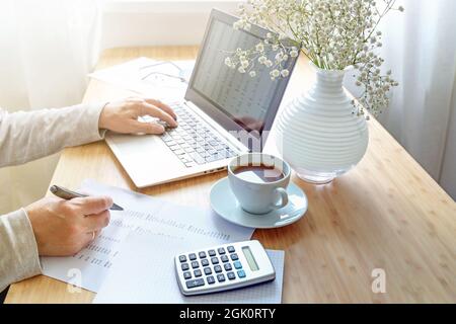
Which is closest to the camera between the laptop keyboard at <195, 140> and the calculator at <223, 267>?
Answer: calculator
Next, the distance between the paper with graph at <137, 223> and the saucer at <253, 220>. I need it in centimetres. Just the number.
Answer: 17
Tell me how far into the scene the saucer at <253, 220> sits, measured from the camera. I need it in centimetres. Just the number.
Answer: 108
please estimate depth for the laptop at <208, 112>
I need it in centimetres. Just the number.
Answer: 136
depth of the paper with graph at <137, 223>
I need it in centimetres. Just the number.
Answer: 109
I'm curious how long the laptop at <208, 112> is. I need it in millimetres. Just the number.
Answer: 339
